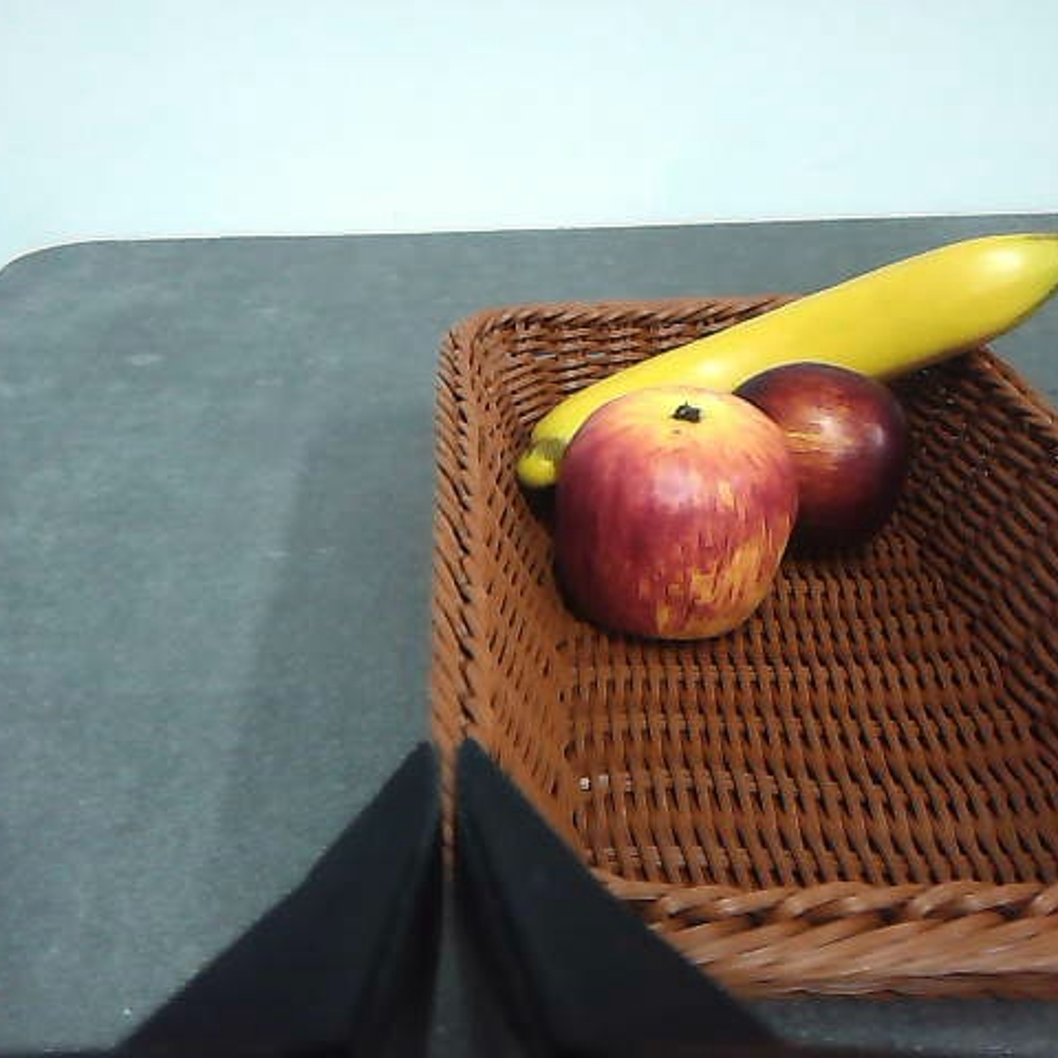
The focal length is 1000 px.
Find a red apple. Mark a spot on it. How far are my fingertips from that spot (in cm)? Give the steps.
Where the fingertips would meet: pixel (456, 771), depth ≈ 12.3 cm
Red apple: pixel (675, 494), depth ≈ 27.1 cm
Forward = object depth - fingertip depth = 27.1 - 12.3 = 14.8 cm
Right of the fingertips ≈ 6.0 cm
Down from the fingertips ≈ -3.9 cm
Straight-line distance = √(forward² + right² + down²) = √(14.8² + 6.0² + (-3.9)²) = 16.4 cm
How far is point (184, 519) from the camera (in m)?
0.386
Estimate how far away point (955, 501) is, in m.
0.335
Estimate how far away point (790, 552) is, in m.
0.342
